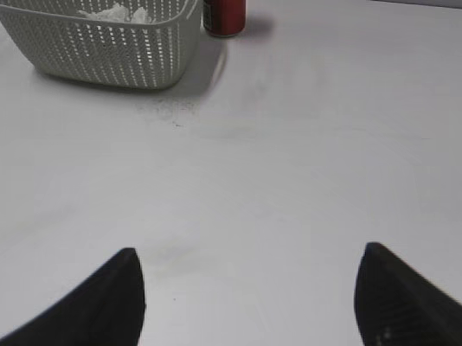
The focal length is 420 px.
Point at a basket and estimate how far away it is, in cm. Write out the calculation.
Position in the image: (100, 41)
Opposite edges: (16, 44), (195, 44)
Apparent size = 195 − 16 = 179 px
Real size ≈ 18.2 cm
Depth = focal length × real size / apparent size = 420 × 18.2 / 179 = 42.7 cm
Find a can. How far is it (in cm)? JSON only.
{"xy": [225, 16], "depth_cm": 49.2}
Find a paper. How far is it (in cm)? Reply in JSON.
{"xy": [112, 13], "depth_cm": 52.0}
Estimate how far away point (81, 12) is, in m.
0.515
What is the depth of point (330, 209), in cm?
37.1
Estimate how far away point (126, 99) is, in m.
0.456
